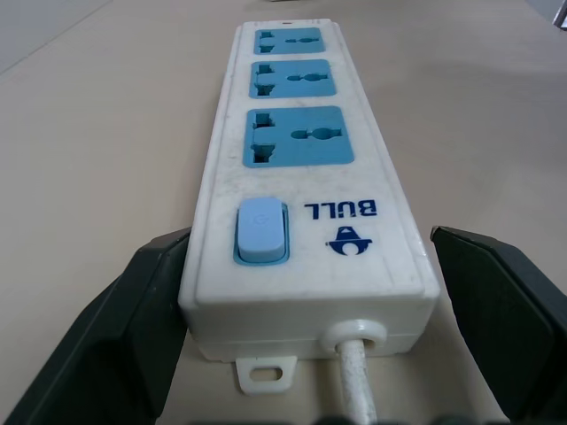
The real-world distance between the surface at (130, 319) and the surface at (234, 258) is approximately 24 mm.
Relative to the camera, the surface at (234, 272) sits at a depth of 74 mm.
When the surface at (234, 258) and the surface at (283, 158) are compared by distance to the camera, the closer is the surface at (234, 258).
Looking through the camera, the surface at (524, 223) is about 124 mm away.
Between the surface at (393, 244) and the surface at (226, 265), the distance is 37 mm.
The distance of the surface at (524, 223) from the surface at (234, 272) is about 109 mm.
